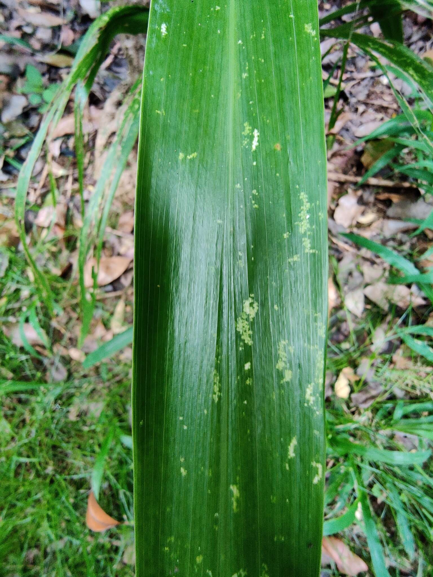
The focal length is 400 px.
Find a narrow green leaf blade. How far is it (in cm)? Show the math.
Position in the image: (109, 348)
Endpoints: (82, 366), (132, 332)
Apparent size = sqrt((132 - 82)^2 + (366 - 332)^2) = 60 px
Real size ≈ 7.2 cm
Distance = focal length * real size / apparent size = 400 * 7.2 / 60 = 48.0 cm
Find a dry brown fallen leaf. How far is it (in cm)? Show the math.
Position in the image: (393, 295)
Endpoints: (364, 291), (424, 299)
Apparent size = sqrt((424 - 364)^2 + (299 - 291)^2) = 61 px
Real size ≈ 7.8 cm
Distance = focal length * real size / apparent size = 400 * 7.8 / 61 = 51.1 cm
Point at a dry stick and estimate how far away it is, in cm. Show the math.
Position in the image: (369, 181)
Endpoints: (328, 175), (417, 187)
Apparent size = sqrt((417 - 328)^2 + (187 - 175)^2) = 90 px
Real size ≈ 11.9 cm
Distance = focal length * real size / apparent size = 400 * 11.9 / 90 = 52.9 cm
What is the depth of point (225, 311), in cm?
27.9
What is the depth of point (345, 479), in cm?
47.0
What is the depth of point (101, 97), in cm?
57.0
